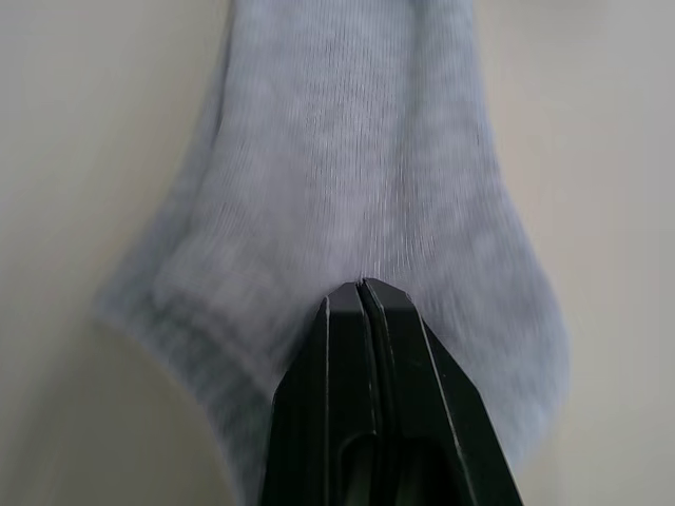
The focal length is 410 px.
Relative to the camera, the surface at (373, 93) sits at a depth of 11.4 cm.
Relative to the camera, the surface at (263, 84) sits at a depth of 10.9 cm.
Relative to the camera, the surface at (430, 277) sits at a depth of 9.5 cm.
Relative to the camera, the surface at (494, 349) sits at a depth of 8.5 cm.
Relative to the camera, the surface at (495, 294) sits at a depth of 9.0 cm.
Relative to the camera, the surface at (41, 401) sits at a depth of 8.8 cm.
